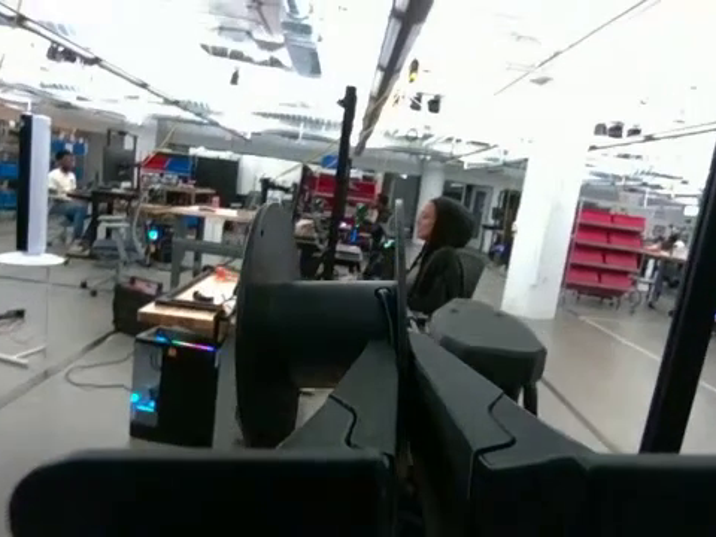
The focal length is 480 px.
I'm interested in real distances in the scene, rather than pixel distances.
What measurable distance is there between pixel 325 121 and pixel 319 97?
0.27 m

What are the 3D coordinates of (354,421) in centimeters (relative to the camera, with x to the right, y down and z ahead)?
(-0.1, 2.1, 6.6)

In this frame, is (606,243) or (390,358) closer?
(390,358)

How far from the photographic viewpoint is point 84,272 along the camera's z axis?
5025 mm

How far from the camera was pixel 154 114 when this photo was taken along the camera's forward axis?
5409 millimetres

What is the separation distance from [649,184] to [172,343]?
541.6 centimetres

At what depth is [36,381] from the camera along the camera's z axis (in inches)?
108.80

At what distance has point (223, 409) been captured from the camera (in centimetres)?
223.4

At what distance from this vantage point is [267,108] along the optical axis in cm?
547.3

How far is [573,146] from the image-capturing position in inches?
199.30

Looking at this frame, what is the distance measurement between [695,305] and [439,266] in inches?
74.89

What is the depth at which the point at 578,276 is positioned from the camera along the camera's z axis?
570.9cm

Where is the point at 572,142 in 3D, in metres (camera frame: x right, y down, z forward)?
(2.234, -1.315, 5.053)

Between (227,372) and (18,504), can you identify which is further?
(227,372)

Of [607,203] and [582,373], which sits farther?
[607,203]

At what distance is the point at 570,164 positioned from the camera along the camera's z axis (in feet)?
16.69

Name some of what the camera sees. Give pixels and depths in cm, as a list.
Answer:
- round flange (264, 322): 12.6 cm

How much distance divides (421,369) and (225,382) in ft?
7.42
